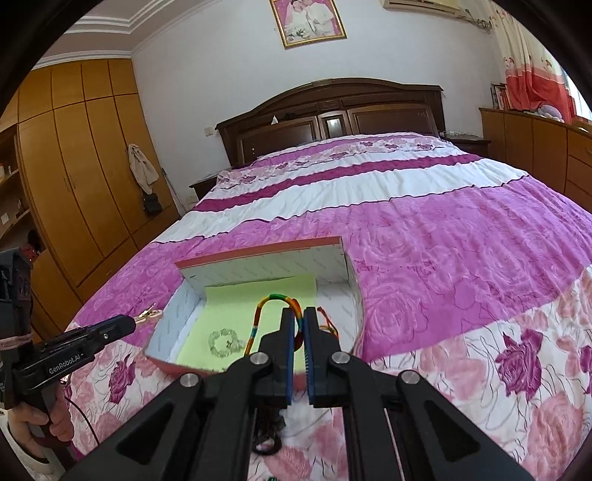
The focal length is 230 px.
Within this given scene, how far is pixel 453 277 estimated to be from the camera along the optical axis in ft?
0.853

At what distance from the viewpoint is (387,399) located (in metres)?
0.061

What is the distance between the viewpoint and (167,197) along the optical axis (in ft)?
7.150

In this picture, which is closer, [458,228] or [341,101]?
[458,228]

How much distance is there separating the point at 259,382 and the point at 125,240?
2.255 metres

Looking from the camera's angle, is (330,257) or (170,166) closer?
(330,257)

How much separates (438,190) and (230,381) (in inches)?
25.64

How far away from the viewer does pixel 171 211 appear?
7.344ft

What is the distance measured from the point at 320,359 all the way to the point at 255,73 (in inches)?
86.99

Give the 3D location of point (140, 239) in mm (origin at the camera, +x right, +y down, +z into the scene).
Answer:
(-1526, -174, 1839)

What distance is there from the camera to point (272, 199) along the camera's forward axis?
707 mm

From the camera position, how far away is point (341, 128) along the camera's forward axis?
1.592m

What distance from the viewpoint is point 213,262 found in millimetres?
328

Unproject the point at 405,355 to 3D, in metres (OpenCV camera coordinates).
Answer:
(0.113, 0.101, 0.201)

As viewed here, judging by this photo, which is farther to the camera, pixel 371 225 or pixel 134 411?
pixel 371 225

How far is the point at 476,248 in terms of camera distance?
0.289 meters

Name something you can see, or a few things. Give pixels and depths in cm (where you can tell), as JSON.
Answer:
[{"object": "clear bead bracelet", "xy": [224, 342]}, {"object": "dark hair tie", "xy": [268, 433]}, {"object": "box", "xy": [259, 259], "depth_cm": 31.4}, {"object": "wardrobe", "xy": [74, 167]}, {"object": "rainbow braided bracelet", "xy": [256, 316]}]

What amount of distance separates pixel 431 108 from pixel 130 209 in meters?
2.879
